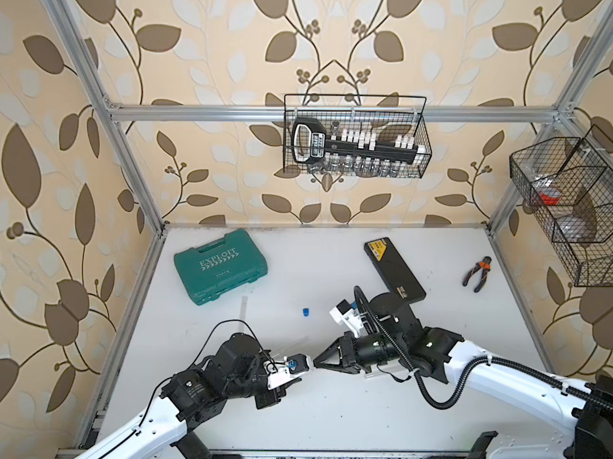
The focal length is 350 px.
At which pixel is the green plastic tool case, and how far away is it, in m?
(208, 270), 1.048 m
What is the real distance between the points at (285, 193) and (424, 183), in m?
0.449
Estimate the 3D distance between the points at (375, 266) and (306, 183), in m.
0.344
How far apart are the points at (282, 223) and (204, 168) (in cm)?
32.2
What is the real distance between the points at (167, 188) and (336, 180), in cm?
54.7
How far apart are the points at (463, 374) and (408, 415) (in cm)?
36.7
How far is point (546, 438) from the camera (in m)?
0.540
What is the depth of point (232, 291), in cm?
105.5
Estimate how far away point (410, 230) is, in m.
1.221
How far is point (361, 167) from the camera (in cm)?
89.9
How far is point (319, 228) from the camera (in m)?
1.254
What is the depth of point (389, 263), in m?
1.107
